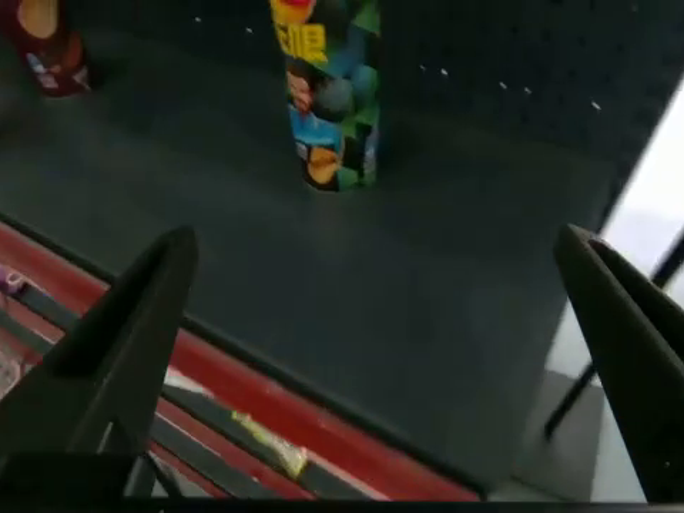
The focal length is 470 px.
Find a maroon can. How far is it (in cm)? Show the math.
Position in the image: (30, 22)
Edges: (19, 56), (68, 27)
Size in pixels = √((68 − 19)² + (56 − 27)²) = 57 px
True size ≈ 5.8 cm
Depth = focal length × true size / size in pixels = 470 × 5.8 / 57 = 47.8 cm
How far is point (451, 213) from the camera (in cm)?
36.3
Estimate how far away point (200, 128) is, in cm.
46.1
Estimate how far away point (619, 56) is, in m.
0.350
